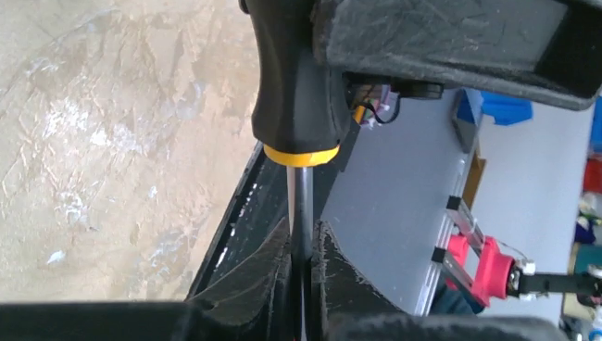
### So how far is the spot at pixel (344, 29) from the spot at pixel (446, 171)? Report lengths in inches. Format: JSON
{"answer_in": 30.6}

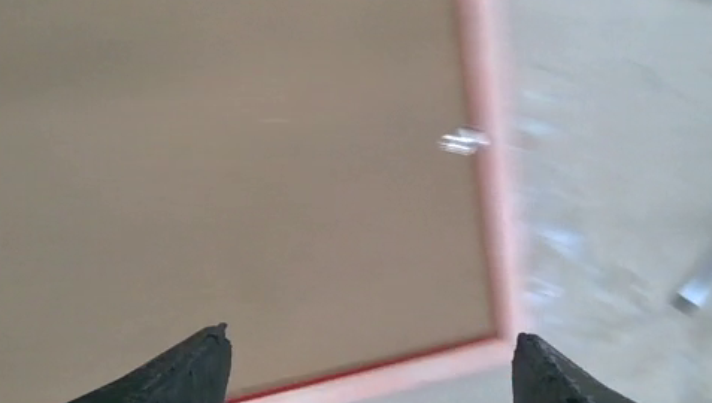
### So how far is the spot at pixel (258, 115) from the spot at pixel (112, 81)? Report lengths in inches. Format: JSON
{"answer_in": 2.8}

